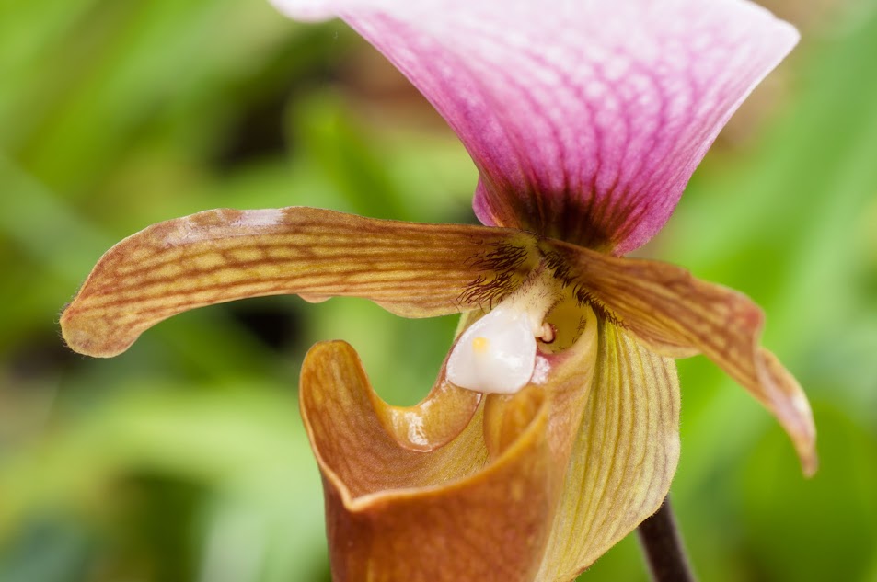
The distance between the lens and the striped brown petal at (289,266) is 12.5 centimeters.
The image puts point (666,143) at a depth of 11.4 centimeters.
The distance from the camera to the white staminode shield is 12.1 centimeters.
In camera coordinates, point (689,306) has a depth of 11.3 centimeters.
